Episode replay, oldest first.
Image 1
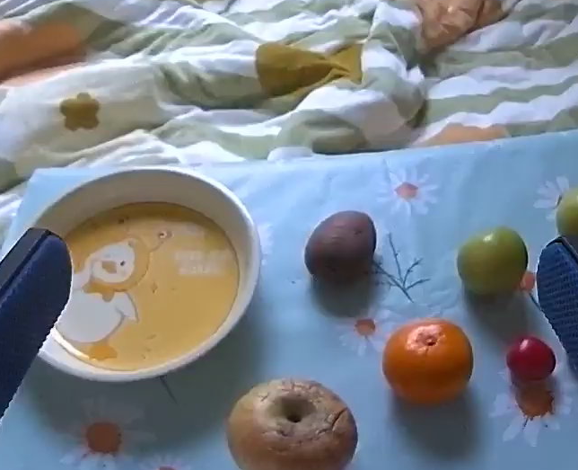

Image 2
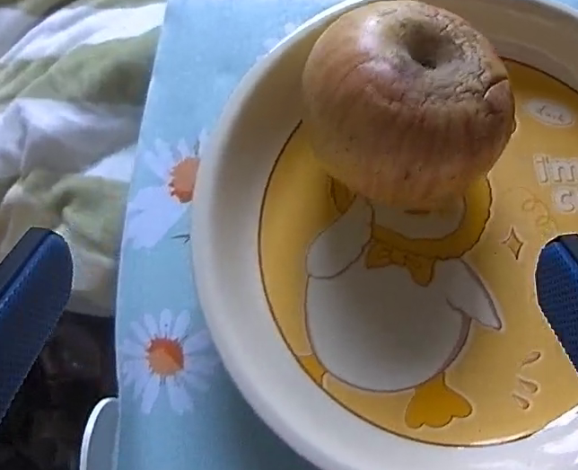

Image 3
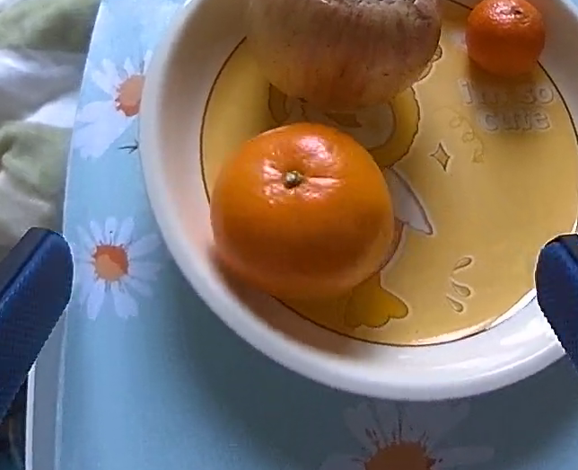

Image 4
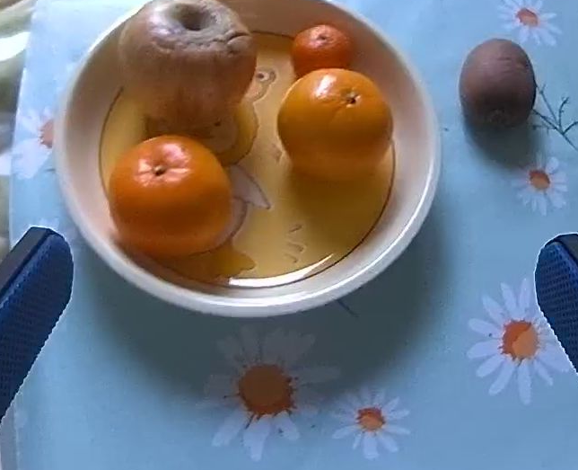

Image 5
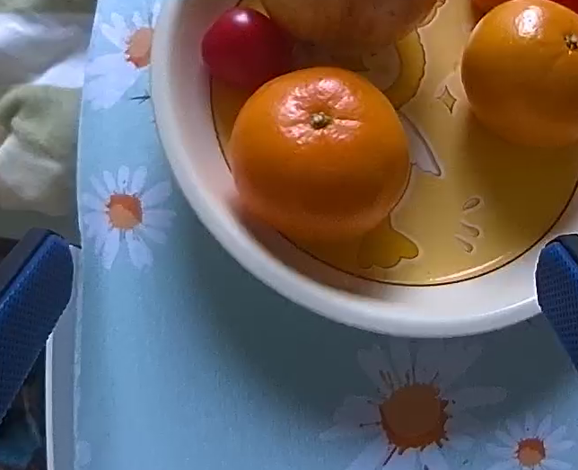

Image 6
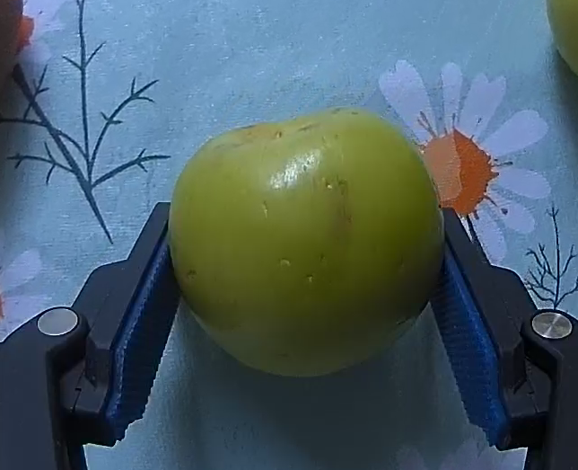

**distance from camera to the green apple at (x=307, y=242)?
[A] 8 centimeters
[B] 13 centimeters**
A

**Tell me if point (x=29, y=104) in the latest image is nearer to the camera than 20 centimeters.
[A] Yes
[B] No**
A

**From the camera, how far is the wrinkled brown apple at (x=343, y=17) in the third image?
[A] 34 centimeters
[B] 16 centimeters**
B

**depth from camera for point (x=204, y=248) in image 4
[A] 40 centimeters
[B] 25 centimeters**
B

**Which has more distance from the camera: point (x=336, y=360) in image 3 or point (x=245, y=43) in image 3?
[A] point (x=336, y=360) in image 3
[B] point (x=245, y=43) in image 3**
B

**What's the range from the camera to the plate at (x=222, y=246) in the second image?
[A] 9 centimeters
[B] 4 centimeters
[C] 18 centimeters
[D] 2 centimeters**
C

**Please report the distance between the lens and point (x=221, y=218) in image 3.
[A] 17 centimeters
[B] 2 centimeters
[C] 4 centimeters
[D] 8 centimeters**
A

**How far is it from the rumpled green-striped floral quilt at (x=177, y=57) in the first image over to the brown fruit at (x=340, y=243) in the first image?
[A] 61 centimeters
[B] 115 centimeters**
A

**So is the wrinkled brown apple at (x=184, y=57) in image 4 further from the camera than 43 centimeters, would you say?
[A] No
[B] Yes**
A

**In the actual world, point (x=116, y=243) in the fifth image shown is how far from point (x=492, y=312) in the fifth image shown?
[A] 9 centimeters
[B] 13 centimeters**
B

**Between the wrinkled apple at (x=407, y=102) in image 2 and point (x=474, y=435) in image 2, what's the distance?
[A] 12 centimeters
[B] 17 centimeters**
A

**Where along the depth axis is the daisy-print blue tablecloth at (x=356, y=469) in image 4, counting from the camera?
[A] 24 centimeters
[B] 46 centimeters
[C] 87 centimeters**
A

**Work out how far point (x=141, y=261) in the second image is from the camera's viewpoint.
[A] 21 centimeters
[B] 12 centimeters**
A

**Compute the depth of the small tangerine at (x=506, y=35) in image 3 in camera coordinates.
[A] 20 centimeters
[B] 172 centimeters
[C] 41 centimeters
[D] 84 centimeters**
A

